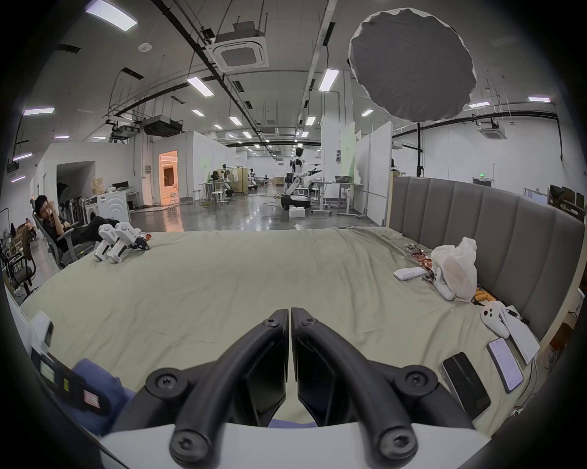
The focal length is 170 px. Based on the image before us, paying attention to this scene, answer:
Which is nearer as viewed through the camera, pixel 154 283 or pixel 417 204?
pixel 154 283

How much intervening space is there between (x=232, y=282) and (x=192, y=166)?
22.831ft

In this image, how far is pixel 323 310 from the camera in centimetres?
39.6

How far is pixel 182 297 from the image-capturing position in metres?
0.405

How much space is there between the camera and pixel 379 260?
2.050 feet

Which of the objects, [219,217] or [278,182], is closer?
[219,217]

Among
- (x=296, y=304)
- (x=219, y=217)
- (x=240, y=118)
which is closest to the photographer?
(x=296, y=304)

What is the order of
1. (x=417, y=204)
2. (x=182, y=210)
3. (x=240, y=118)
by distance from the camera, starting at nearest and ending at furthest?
(x=417, y=204) < (x=182, y=210) < (x=240, y=118)

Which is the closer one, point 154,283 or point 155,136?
point 154,283

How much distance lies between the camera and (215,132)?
20.888ft

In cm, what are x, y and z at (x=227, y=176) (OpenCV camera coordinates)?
(-271.9, -242.1, 654.9)

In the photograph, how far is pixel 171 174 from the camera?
5819mm

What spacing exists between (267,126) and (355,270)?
8272 mm

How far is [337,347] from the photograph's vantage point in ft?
0.197

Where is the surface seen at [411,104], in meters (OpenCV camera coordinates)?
(0.773, -0.853, 0.748)

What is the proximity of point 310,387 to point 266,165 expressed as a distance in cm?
756.0

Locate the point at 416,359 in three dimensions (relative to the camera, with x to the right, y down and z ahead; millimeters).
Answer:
(239, 243, 223)

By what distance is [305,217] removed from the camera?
357.4 cm

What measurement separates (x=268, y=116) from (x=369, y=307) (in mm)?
8467

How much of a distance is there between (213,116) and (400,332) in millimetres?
8534

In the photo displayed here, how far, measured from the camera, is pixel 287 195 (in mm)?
4119

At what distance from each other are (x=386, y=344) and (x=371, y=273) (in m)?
0.292

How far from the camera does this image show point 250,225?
313.7 cm
